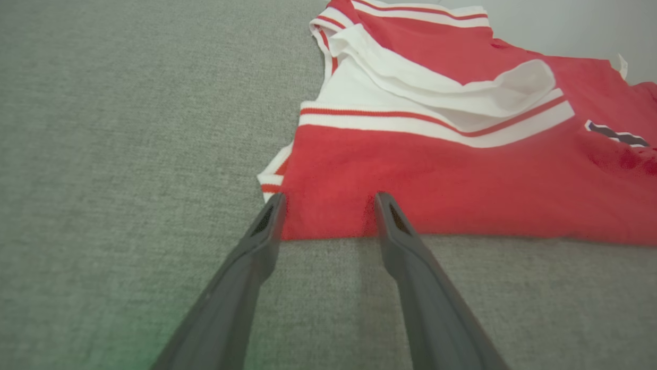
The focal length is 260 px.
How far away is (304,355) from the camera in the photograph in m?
0.083

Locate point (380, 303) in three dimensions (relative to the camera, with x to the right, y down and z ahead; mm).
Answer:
(20, 45, 97)

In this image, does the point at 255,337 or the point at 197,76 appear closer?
the point at 255,337

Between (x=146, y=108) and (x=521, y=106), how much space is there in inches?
7.86

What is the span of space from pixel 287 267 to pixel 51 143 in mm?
111

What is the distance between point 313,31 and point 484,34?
16.7cm

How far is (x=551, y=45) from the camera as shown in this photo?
1.597 feet

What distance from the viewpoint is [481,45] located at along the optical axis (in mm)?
230

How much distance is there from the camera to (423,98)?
15.3cm

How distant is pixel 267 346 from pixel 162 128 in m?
0.101

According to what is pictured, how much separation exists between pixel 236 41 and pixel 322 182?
116mm

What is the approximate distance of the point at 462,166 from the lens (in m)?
0.132

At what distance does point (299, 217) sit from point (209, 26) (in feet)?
0.489

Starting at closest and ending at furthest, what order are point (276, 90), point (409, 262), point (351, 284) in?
point (409, 262) → point (351, 284) → point (276, 90)

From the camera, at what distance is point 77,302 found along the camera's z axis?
0.077 m

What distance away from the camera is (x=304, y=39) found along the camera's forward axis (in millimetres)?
184

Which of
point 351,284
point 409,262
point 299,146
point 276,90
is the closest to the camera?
point 409,262

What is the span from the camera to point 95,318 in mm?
76

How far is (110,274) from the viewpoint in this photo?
83 mm

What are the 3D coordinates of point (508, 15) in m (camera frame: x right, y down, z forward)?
(0.315, -0.296, 0.447)

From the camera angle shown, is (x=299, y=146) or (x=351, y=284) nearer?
(x=351, y=284)

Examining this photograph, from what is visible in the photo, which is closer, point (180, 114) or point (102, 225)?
point (102, 225)

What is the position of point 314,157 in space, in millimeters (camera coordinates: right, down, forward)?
(-6, -13, 120)
